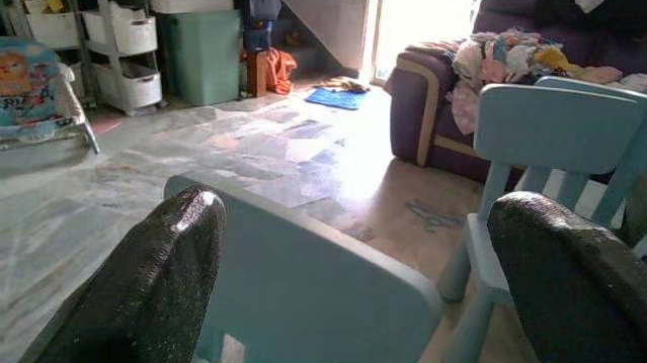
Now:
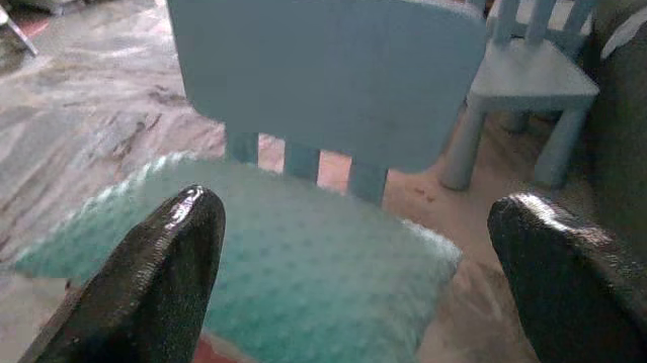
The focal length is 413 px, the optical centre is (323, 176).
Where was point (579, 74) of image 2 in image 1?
hidden
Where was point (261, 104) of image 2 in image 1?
[229, 306]
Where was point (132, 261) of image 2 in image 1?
on the gripper
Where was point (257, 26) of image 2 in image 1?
[233, 240]
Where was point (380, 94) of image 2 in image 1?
[334, 335]
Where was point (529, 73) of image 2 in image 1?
hidden
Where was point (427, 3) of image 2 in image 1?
[382, 269]
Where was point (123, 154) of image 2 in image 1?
hidden
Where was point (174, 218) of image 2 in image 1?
on the gripper
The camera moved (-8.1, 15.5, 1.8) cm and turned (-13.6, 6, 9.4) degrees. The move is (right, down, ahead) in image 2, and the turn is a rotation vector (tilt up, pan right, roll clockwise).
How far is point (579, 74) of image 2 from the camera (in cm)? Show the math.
Match in image 1: hidden, so can't triangulate
Depth by eye: about 103.4 cm
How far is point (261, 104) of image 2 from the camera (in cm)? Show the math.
Match in image 1: (229, 306)
Lens distortion: small
With the camera's turn undone = (229, 306) rotated by (13.6, -6, -9.4) degrees = (202, 223)
Disparity in y = 223 - 104 = 119 px
Pixels from centre = 223 - 176 = 47 px
Depth = (focal length * move down - pixels from centre * move ahead) / disparity = (413 * 15.5 - 47 * 1.8) / 119 = (6401.5 - 84.6) / 119 = 6316.9 / 119 = 53.1 cm
